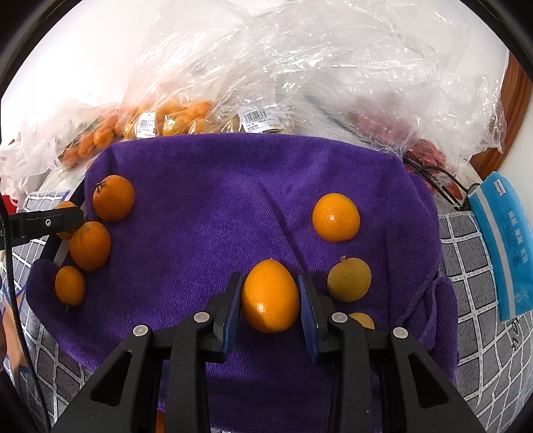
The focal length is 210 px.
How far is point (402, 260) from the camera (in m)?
0.122
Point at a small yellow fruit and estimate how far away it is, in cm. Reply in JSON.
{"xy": [350, 277], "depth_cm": 10.9}
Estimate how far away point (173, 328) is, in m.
0.072
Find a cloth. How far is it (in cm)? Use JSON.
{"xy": [225, 203], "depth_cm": 16.2}
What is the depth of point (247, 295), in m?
0.100
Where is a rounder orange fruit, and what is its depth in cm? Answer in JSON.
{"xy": [335, 215], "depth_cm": 12.9}
